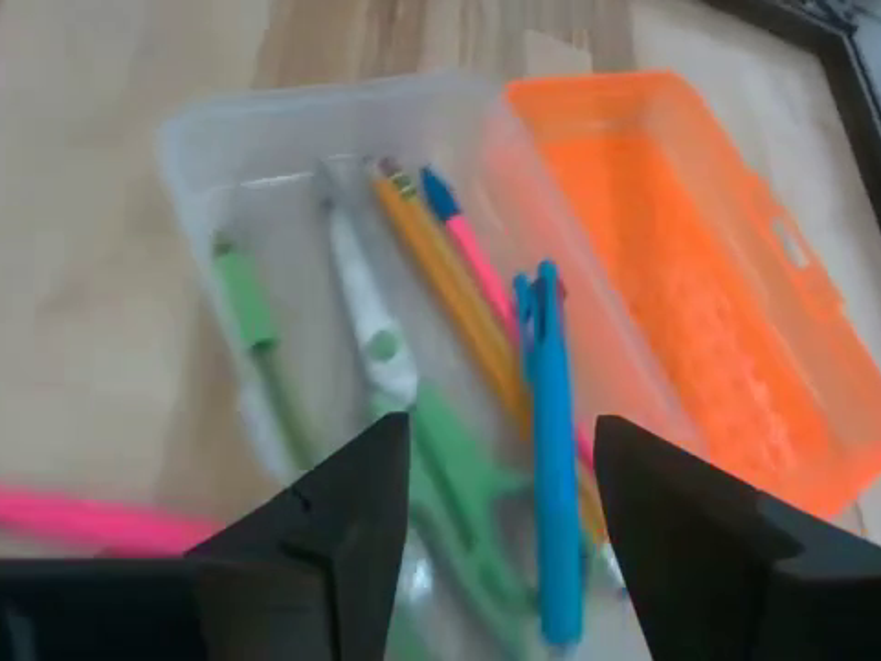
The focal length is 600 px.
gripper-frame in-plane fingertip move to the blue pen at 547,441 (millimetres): 22 to the right, then 48 down
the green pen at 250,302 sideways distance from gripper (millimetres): 75 to the left
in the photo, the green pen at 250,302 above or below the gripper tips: above
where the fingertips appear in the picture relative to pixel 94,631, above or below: above
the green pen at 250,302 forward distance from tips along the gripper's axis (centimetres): 9.0
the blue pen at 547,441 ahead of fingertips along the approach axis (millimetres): 78
